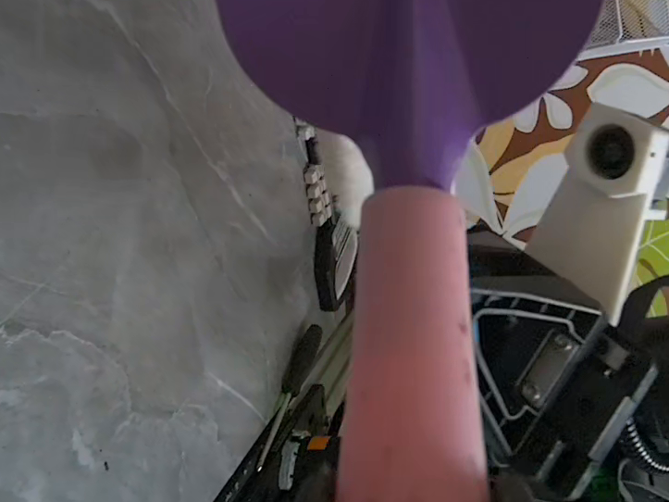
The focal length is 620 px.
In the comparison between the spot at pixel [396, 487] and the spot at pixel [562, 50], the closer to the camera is the spot at pixel [396, 487].
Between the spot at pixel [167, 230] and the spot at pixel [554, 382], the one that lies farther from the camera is the spot at pixel [167, 230].
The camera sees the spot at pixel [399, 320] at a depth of 3.5in.
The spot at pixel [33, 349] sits 11.3in from the camera.
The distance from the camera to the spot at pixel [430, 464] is 3.2in.
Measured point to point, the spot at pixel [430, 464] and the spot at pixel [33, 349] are 9.8in apart.
